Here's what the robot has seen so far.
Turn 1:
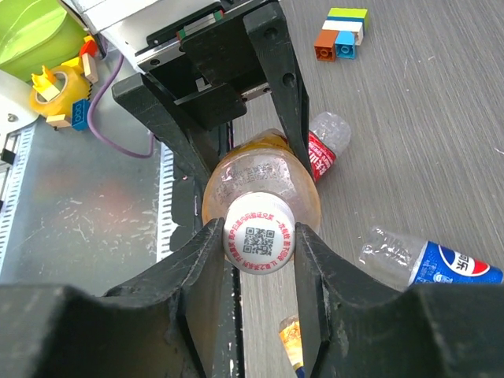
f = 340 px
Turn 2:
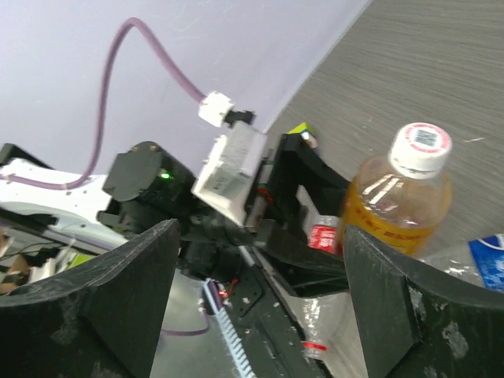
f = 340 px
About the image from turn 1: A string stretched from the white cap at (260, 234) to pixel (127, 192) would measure 21 inches.
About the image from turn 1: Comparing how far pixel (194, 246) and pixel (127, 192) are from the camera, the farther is pixel (127, 192).
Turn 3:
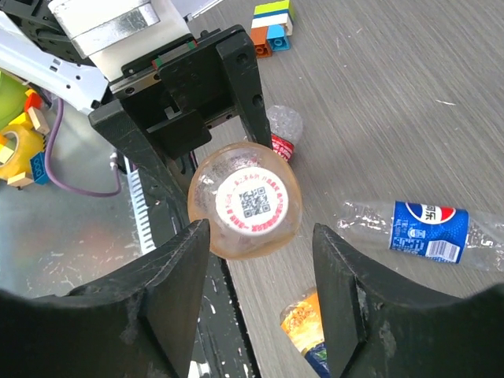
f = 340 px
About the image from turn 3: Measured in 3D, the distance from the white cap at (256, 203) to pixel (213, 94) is 5 inches.
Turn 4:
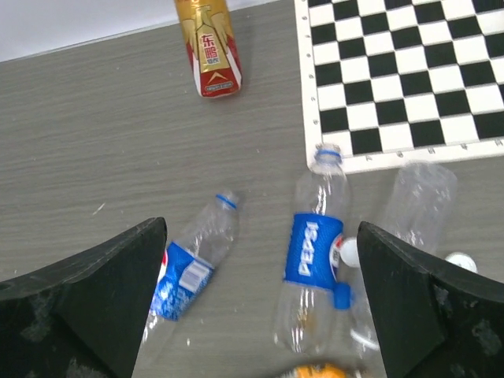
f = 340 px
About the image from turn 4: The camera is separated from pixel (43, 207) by 21 inches.
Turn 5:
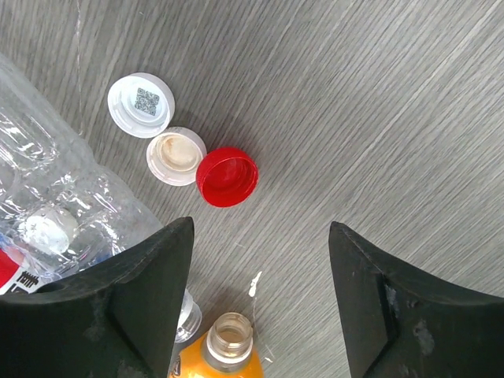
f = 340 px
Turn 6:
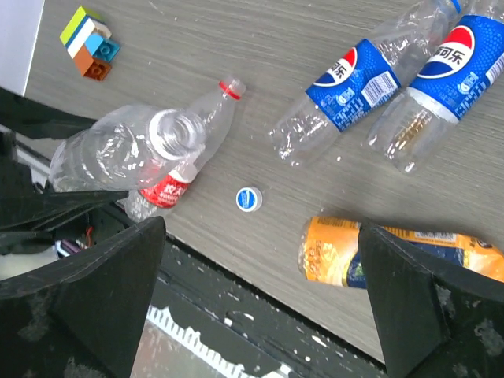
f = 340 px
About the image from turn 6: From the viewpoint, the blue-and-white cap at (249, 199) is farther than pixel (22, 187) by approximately 6 inches.
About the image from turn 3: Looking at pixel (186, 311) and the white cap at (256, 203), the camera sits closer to pixel (186, 311).
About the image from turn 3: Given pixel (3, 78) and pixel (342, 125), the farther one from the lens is pixel (3, 78).
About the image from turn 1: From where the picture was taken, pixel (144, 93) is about 8 inches away.
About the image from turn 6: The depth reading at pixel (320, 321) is 16 inches.
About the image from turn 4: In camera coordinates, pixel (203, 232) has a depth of 16 inches.
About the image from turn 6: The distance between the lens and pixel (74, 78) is 23 inches.
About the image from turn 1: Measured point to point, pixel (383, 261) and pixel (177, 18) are 13 inches apart.
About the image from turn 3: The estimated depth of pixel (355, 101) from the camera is 20 inches.
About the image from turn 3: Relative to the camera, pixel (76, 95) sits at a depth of 19 inches.
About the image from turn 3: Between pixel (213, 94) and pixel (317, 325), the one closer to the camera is pixel (213, 94).
